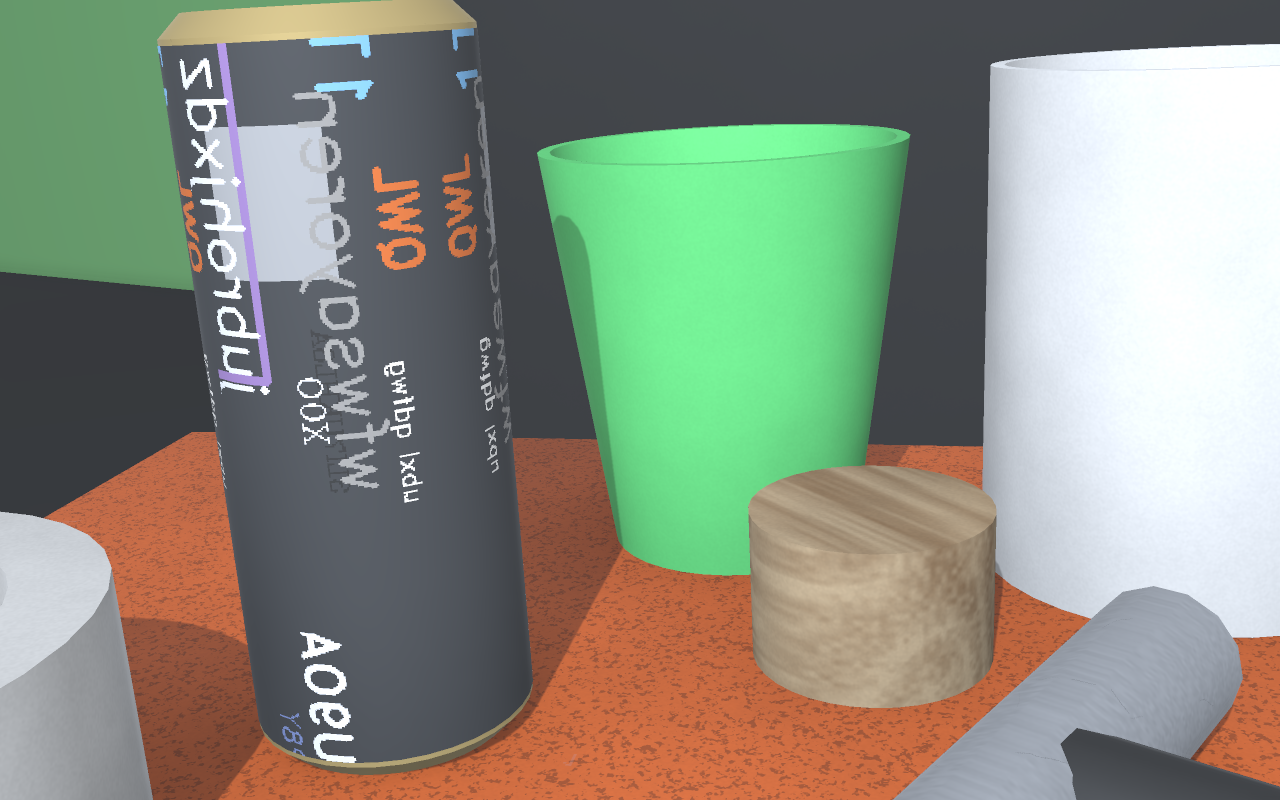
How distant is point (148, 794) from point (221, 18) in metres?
0.128

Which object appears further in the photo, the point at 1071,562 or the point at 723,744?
the point at 1071,562

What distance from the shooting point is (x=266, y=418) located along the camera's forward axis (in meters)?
0.222

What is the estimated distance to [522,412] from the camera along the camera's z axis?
2.473 ft

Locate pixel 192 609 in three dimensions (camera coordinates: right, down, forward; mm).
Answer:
(-106, 50, 317)

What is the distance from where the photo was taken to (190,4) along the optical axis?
12.564 feet

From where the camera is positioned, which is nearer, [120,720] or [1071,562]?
[120,720]

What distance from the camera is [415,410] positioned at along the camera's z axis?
0.223 meters

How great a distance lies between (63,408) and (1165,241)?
2977mm

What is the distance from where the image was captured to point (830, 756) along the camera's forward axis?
24.0 cm

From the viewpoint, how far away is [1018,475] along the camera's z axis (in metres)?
0.296

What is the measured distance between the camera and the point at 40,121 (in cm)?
434.9

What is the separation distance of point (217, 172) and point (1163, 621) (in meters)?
0.173

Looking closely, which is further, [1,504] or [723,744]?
[1,504]

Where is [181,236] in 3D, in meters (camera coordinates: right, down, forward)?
(-1.413, -0.504, 4.122)

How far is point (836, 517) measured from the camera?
0.265 m

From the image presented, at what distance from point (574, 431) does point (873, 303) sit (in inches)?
17.80
